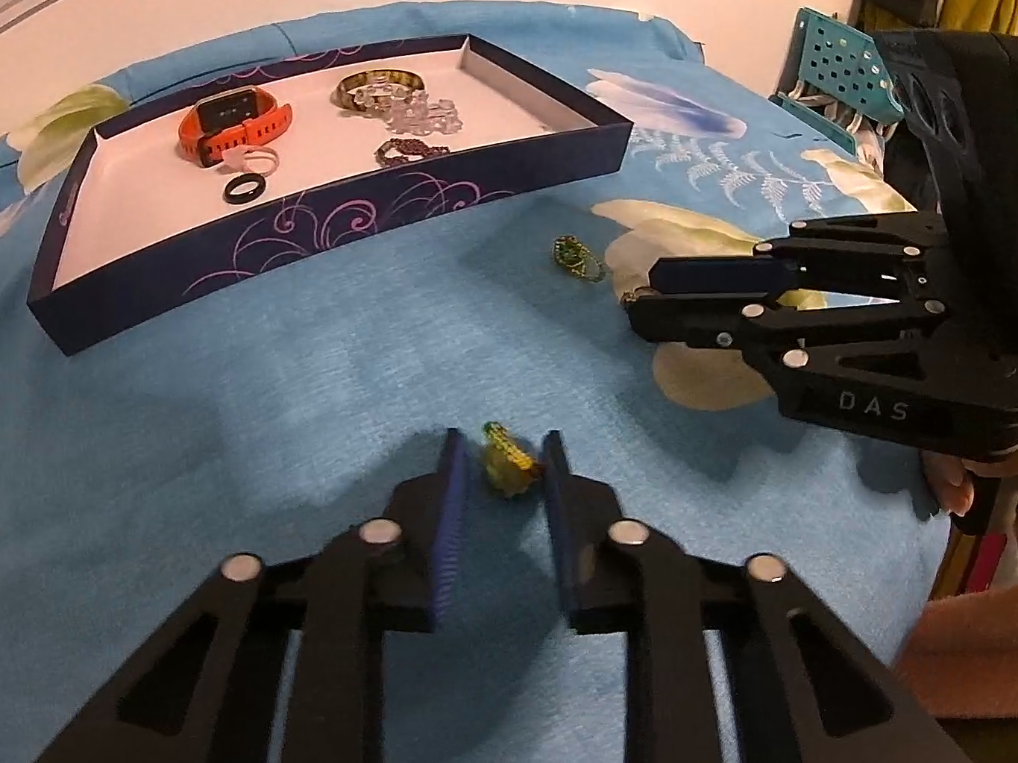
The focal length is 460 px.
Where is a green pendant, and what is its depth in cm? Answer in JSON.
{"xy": [576, 256], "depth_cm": 18.4}
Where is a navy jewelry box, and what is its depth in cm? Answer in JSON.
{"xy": [319, 237], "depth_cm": 16.9}
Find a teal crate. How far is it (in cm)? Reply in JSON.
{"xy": [841, 66], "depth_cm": 61.6}
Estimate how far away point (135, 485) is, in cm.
10.2
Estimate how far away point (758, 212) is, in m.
0.240
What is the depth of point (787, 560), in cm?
11.2
